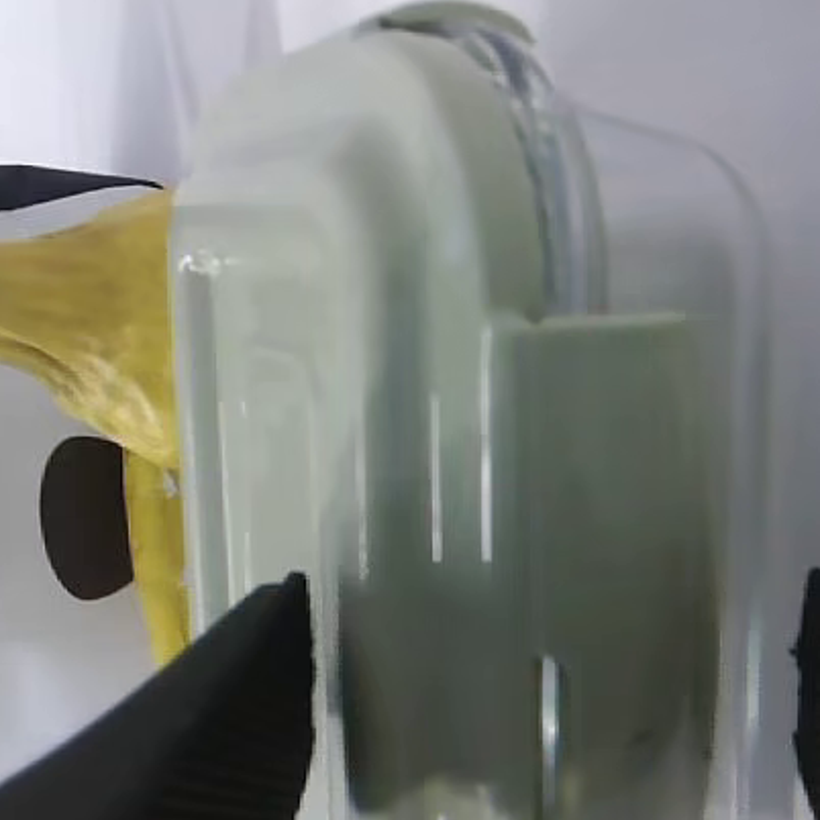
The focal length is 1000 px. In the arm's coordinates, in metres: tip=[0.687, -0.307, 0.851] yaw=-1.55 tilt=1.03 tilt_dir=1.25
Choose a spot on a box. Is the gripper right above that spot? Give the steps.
Box: pixel (494, 570)
Going straight down, the gripper lands at: (549, 639)
Error right in the image ~ 0.017 m (as if seen from straight overhead; perspective puts the point's pixel left of the landing spot)
Error up in the image ~ 0.016 m
Image right, in the arm's axes = (cos(yaw), sin(yaw)) = (cos(-1.55), sin(-1.55)) = (0.021, -1.000)
Image up, in the arm's axes = (-sin(yaw), cos(yaw)) = (1.000, 0.021)
Move = error right * image right + error up * image up = 0.017 * (0.021, -1.000) + 0.016 * (1.000, 0.021) = (0.016, -0.017) m
Goal = tip + move = (0.687, -0.307) + (0.016, -0.017) = (0.703, -0.324) m
Length of the move = sqrt(0.016**2 + (-0.017)**2) = 0.023 m
Lined up (within 0.02 m)? 0.023 >= 0.02, so no
